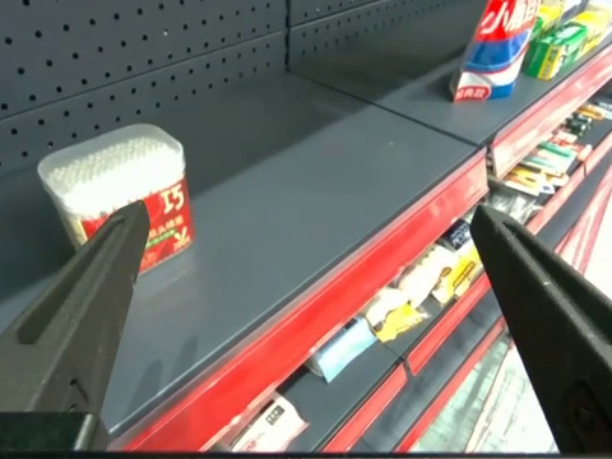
Q: Give the depth of the surface at [469, 417] relative to the camera. (in metres) Leave out the unit.
A: 1.147
Q: If I'm looking through this camera, how far away is the surface at [46, 439]? (in metres) Leave out the unit.
A: 0.059
Q: Where along the depth axis is the surface at [324, 227], counting from the camera? (in metres) Leave out the unit.
A: 0.350
Q: between the surface at [170, 403] and the surface at [100, 324] which is further from camera
A: surface at [170, 403]
Q: Which is nearer in depth, the surface at [407, 226] or the surface at [463, 300]?
A: surface at [407, 226]
Q: Distance, the surface at [463, 300] to the surface at [46, 439]? (in metres) Leave out the unit.
A: 0.854
